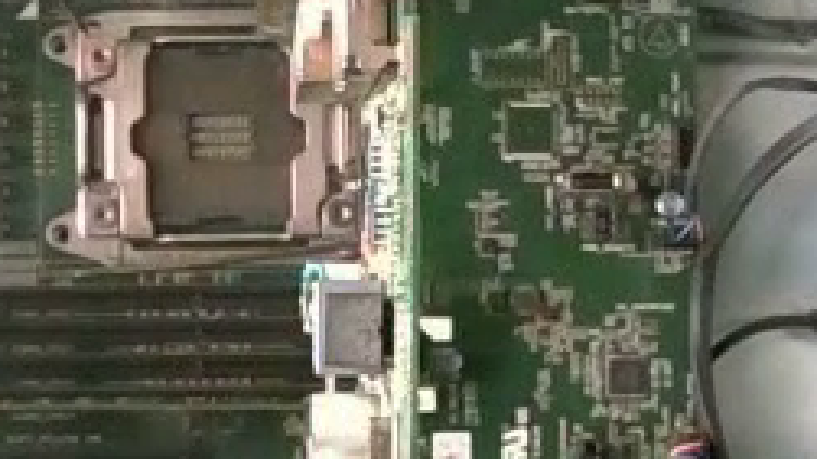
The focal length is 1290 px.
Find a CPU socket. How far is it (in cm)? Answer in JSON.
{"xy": [213, 154], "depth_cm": 37.7}
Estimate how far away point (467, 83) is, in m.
0.381
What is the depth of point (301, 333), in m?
0.377
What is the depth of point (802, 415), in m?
0.400
